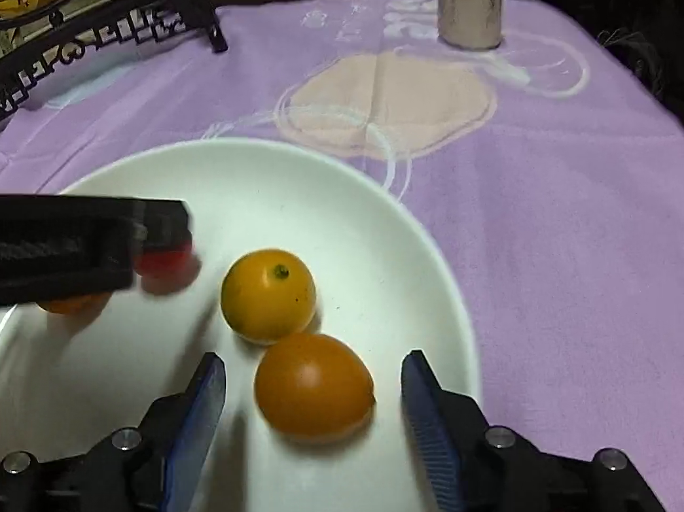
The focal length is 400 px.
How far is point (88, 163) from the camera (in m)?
0.285
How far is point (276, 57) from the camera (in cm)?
36.0
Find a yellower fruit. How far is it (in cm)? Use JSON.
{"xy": [268, 295], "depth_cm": 13.6}
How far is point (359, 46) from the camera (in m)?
0.351
